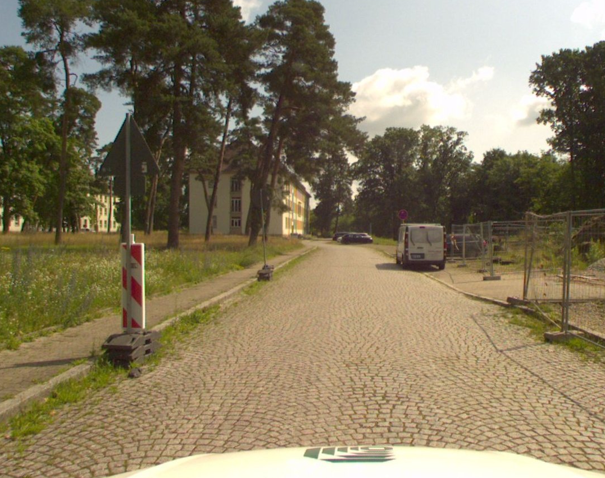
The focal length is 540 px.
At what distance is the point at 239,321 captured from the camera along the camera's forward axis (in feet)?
31.6

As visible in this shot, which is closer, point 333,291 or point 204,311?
point 204,311

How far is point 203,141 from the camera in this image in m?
30.2

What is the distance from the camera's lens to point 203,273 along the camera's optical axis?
17.0 m

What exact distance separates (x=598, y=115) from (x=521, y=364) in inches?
2921

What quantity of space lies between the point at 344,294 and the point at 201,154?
19311 mm

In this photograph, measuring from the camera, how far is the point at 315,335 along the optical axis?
830cm

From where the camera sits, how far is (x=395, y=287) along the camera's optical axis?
49.4 ft

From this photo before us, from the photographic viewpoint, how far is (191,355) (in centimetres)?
698

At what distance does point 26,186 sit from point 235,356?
2532 inches

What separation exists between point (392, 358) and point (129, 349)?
3174 mm

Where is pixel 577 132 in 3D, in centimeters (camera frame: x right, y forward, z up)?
(3781, 7199, 1431)

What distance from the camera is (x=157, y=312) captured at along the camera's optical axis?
10.0 m

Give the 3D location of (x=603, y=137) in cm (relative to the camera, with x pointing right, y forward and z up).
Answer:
(3769, 6552, 1243)

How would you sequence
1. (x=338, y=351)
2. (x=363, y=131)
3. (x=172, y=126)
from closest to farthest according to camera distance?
1. (x=338, y=351)
2. (x=172, y=126)
3. (x=363, y=131)

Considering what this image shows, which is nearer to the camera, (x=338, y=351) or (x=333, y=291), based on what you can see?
(x=338, y=351)

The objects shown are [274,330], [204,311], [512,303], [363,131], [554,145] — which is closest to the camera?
[274,330]

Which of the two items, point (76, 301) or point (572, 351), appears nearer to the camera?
point (572, 351)

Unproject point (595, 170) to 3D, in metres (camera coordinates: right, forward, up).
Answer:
(38.22, 68.19, 8.76)

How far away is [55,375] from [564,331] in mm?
6946

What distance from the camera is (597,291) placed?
13.4 m

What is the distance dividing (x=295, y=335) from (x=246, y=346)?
92 cm

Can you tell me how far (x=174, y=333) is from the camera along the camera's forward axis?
8.47m
